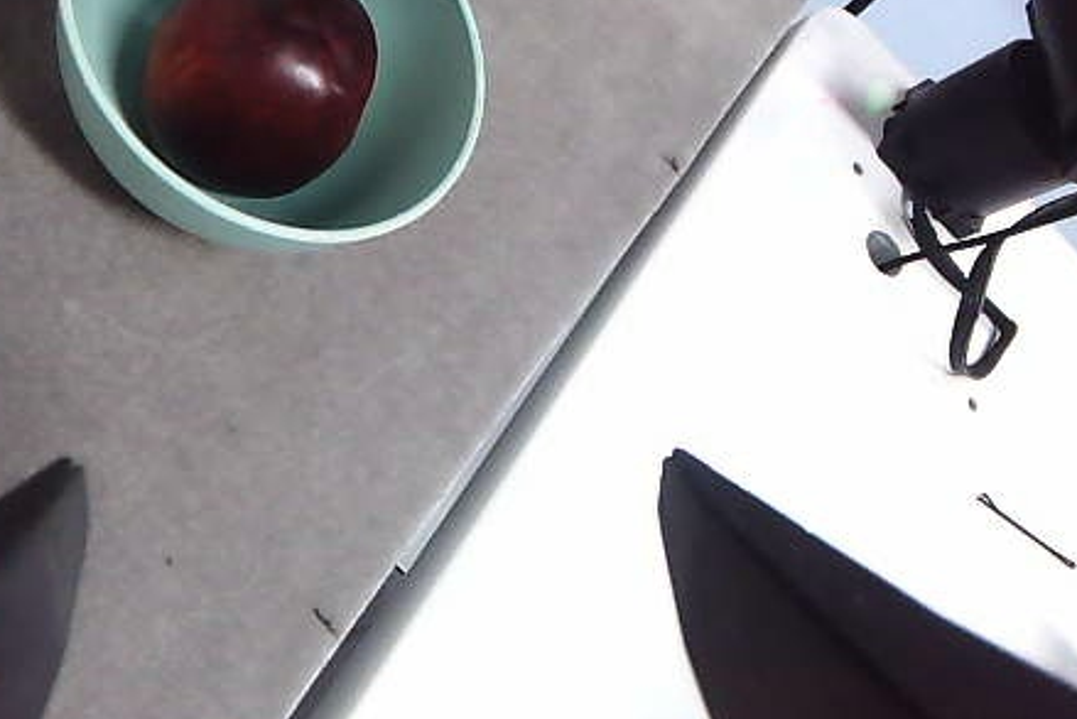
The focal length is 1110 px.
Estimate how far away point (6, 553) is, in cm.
9.9
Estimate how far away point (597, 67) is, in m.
0.421
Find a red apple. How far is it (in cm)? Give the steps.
Pixel: (263, 57)
Endpoints: (152, 40), (358, 119)
Size in pixels = sqrt((358 - 152)^2 + (119 - 40)^2) = 221 px
Physical size ≈ 5.8 cm
Distance = focal length * physical size / size in pixels = 1110 * 5.8 / 221 = 29.1 cm
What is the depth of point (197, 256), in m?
0.316
